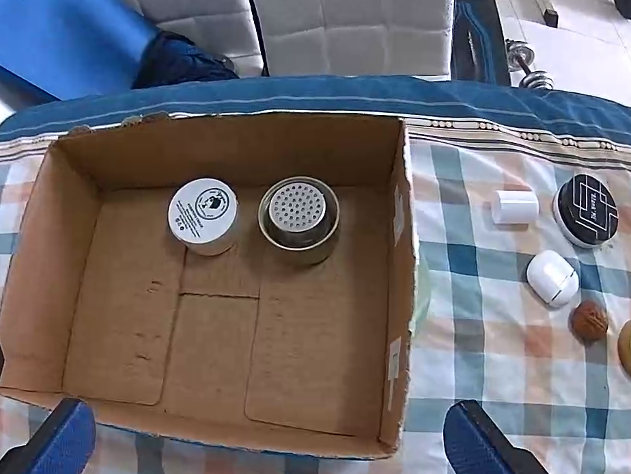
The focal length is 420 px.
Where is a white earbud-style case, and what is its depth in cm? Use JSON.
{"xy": [553, 279], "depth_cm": 33.4}
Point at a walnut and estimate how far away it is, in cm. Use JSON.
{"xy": [589, 321], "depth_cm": 31.6}
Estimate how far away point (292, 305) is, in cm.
39.4
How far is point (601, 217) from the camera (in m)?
0.33
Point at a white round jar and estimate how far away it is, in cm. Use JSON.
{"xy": [201, 215], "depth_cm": 39.4}
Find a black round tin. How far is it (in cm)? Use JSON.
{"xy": [587, 211], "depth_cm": 33.5}
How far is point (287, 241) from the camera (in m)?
0.36
